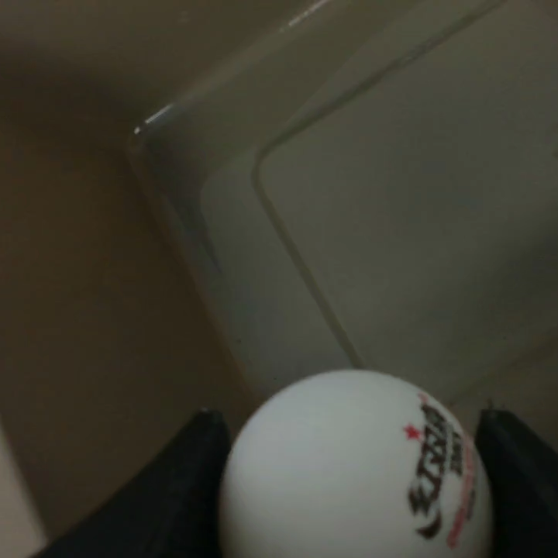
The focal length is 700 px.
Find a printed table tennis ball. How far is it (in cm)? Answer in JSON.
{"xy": [356, 483], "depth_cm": 8.5}
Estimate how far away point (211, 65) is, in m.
0.229
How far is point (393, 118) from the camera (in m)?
0.217
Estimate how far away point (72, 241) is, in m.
0.183
